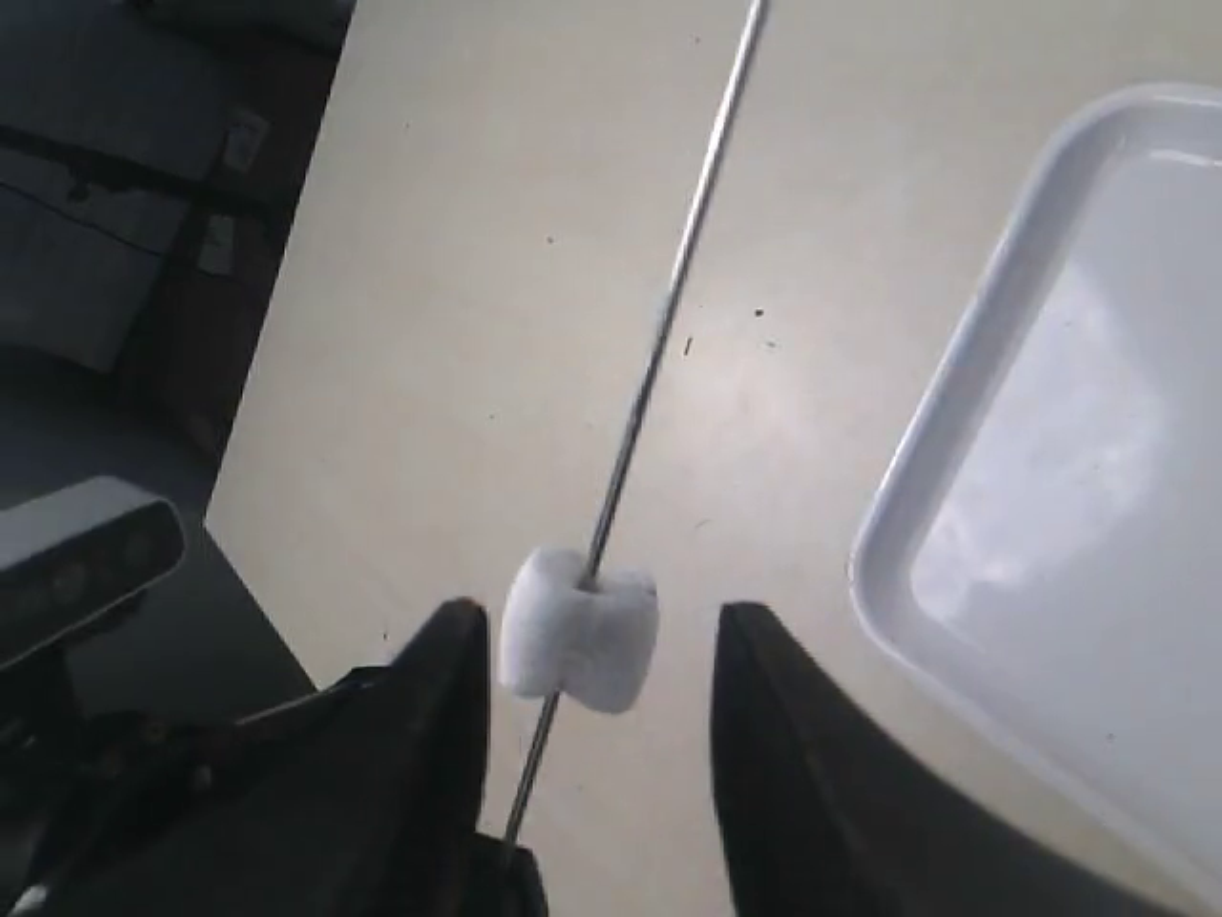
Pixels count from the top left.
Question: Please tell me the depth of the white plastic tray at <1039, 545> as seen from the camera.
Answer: Looks like 288mm.

